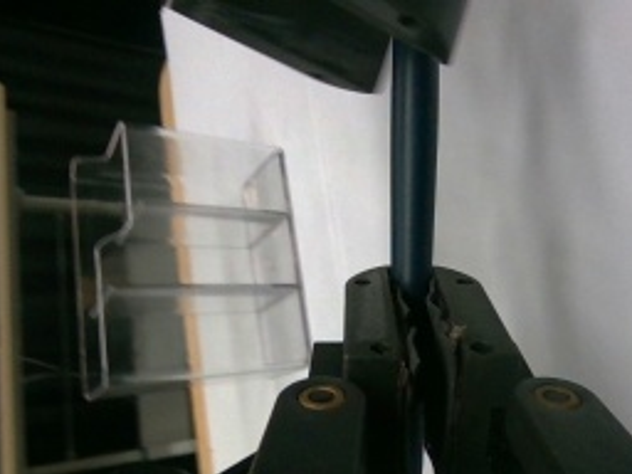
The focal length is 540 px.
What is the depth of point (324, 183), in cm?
27.0
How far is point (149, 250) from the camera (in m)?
0.250
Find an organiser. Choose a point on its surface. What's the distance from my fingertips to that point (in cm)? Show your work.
Where the fingertips would meet: at (403, 332), depth ≈ 11.4 cm
Organiser: at (193, 314), depth ≈ 25.5 cm
Ahead = object depth - fingertip depth = 25.5 - 11.4 = 14.1 cm
Right of the fingertips ≈ -8.8 cm
Down from the fingertips ≈ 0.1 cm
Distance = sqrt(ahead^2 + right^2 + down^2) = sqrt(14.1^2 + (-8.8)^2 + 0.1^2) = 16.6 cm
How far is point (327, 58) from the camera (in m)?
0.103
